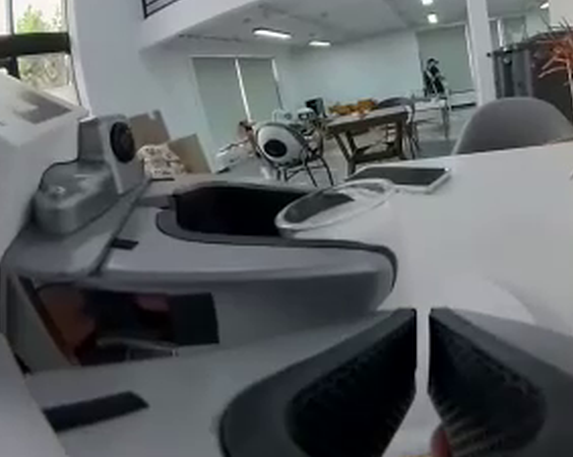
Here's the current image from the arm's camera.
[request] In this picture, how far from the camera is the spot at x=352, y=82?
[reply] It's 6.136 m away.
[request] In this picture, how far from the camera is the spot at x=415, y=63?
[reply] It's 5.306 m away.
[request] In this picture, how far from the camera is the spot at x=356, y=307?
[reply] It's 0.106 m away.
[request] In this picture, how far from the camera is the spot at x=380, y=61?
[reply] It's 5.655 m away.
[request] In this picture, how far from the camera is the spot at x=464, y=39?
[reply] It's 4.603 m away.
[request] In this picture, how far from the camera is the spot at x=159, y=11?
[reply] It's 4.632 m away.
